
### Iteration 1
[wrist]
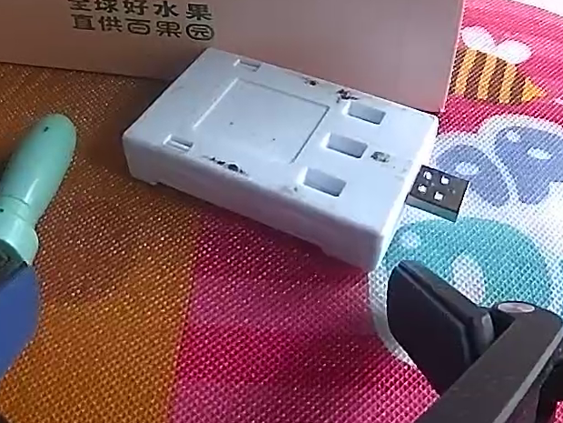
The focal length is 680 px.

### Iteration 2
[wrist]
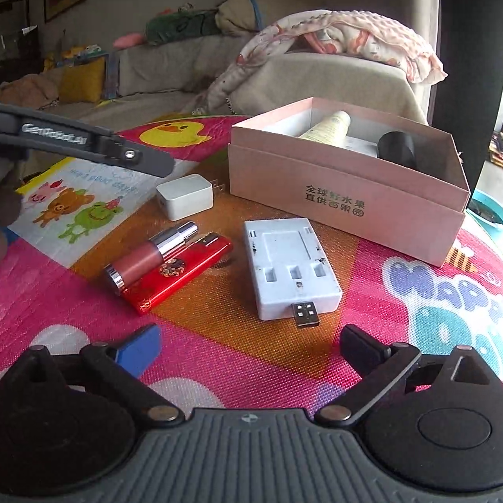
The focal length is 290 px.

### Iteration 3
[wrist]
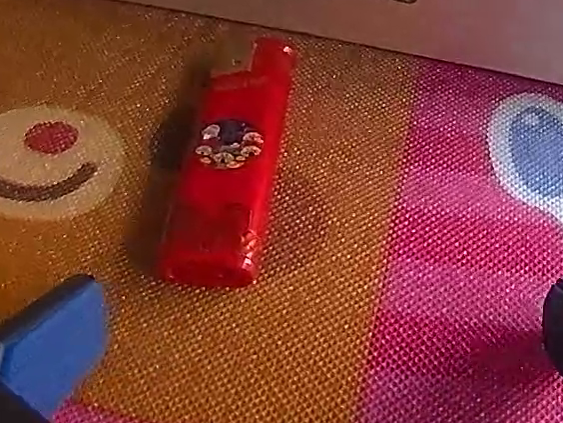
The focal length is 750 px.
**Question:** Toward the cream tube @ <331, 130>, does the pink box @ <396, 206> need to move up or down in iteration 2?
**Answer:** up

